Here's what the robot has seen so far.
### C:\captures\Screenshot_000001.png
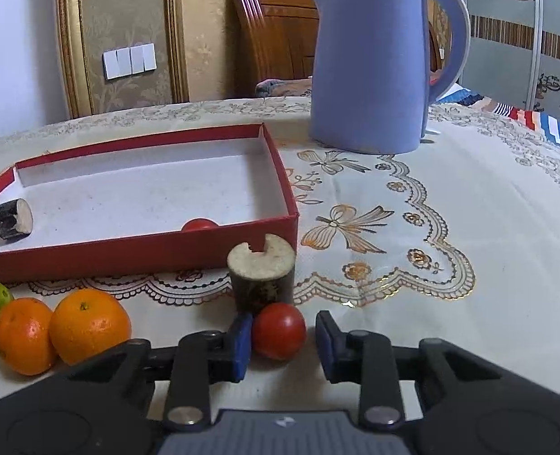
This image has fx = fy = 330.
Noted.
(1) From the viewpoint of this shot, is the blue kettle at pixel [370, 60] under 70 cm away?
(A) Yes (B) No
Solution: A
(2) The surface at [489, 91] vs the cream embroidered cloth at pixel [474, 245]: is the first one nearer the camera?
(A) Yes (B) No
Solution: B
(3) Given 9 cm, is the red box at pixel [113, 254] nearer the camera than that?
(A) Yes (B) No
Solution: B
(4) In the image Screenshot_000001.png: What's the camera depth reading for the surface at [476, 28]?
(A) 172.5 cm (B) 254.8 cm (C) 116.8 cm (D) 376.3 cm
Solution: B
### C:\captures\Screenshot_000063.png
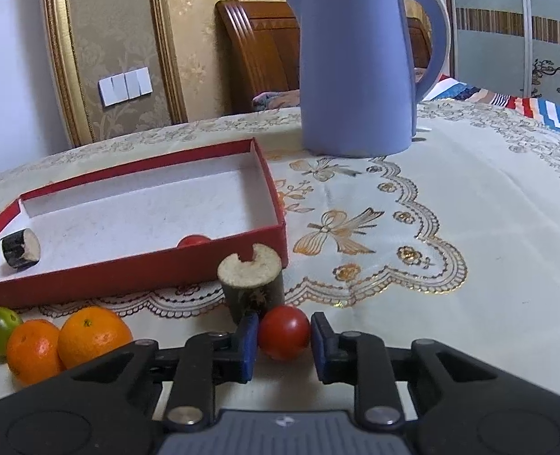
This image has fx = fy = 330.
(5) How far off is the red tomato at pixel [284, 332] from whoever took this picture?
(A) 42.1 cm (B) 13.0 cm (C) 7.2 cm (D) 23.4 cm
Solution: B
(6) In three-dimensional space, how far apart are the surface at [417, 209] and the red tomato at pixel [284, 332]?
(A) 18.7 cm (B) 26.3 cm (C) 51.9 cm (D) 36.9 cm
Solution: A
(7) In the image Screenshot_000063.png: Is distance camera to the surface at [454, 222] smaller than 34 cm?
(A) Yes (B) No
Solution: A
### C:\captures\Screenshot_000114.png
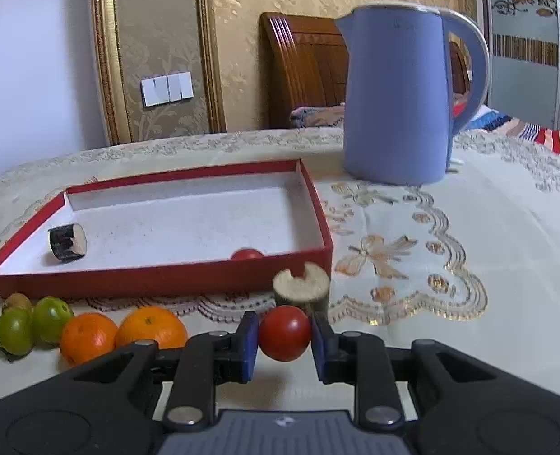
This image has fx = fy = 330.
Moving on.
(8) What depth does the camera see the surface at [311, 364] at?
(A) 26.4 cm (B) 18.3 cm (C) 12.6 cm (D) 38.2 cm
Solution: B
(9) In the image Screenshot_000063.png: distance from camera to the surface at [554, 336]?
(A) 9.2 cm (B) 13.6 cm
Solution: B
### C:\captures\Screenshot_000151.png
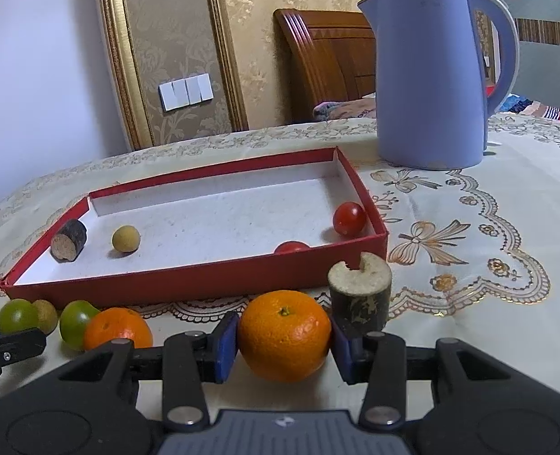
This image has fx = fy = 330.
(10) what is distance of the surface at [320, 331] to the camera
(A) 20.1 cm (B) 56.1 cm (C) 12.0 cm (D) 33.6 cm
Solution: C
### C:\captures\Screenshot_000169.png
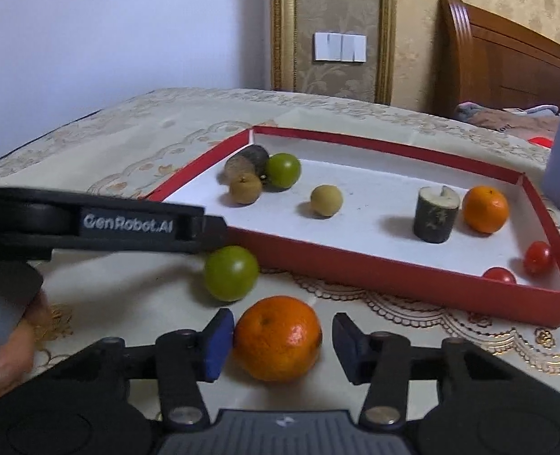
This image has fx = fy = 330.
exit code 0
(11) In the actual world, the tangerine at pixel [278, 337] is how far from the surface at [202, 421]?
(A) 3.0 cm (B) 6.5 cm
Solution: B
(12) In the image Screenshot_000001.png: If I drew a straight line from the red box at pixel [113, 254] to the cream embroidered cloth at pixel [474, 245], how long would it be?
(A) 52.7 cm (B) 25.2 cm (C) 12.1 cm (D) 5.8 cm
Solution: B
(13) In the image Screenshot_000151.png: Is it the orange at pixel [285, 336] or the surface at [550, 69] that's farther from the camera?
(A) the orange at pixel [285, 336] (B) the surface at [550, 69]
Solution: B
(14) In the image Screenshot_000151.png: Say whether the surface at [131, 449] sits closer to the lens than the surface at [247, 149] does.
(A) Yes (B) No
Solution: A
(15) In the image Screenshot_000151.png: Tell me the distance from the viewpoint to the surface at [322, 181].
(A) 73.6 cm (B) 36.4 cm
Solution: B
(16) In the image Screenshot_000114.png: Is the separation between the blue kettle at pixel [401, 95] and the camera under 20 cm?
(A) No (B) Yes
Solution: A
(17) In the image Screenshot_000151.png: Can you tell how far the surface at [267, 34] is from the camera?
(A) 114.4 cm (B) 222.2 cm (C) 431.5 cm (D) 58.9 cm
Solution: A
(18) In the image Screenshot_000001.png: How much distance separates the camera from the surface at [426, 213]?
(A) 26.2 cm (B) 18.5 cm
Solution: A
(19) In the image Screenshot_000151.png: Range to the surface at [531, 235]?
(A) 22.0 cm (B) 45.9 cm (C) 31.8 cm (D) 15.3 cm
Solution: A
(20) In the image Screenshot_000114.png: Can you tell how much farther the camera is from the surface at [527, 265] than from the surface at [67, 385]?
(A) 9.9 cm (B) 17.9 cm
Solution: B
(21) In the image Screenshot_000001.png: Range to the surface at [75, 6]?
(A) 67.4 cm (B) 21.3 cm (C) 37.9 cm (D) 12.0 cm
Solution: A
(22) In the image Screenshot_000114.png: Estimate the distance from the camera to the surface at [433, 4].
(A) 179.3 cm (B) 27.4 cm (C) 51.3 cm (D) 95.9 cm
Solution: A
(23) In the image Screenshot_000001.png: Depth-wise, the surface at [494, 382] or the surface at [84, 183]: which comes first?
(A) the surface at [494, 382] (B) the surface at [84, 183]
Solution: A
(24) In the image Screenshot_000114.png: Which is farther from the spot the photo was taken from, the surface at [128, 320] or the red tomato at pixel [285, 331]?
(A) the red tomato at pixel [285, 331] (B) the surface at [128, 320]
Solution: B
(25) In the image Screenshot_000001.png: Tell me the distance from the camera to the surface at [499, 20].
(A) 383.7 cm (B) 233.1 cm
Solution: B
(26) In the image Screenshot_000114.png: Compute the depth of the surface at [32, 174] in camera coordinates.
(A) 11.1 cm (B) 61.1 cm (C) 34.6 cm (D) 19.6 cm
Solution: B
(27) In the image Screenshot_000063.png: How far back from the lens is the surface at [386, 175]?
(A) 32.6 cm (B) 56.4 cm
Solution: A
